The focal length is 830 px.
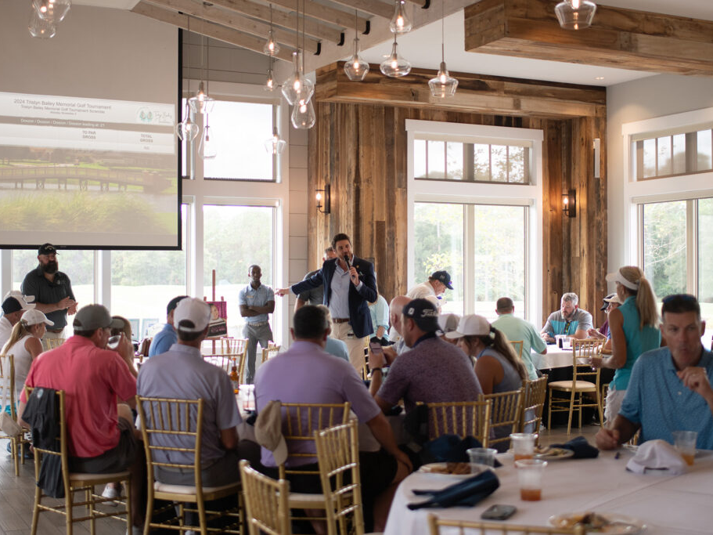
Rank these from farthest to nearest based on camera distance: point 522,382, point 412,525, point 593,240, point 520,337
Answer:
point 593,240
point 520,337
point 522,382
point 412,525

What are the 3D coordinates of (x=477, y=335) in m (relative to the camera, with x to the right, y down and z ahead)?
(0.68, 0.38, 4.70)

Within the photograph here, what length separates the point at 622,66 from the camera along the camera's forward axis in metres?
9.17

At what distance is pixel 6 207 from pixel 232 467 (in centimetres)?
689

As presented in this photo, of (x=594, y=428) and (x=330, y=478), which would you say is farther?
(x=594, y=428)

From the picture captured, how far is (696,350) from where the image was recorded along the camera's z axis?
322 centimetres

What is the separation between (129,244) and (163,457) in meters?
6.78

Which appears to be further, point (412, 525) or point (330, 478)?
point (330, 478)

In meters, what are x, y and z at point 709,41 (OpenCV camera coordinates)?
(3.80, -2.43, 9.01)

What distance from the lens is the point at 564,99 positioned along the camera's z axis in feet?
38.9

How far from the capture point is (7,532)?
191 inches

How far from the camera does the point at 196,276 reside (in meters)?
11.3

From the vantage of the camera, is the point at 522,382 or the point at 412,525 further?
the point at 522,382

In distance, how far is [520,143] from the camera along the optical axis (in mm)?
12587

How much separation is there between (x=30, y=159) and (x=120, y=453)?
6604 mm

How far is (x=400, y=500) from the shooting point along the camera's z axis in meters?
2.54

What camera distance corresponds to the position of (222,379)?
13.2 ft

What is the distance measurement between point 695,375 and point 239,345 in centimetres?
802

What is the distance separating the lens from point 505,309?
7.95 m

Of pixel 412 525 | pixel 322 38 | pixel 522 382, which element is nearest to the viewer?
pixel 412 525

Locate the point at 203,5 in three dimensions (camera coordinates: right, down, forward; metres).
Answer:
(-1.84, -3.14, 9.93)

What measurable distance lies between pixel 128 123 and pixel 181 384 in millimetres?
7128

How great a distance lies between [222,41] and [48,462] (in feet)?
25.5
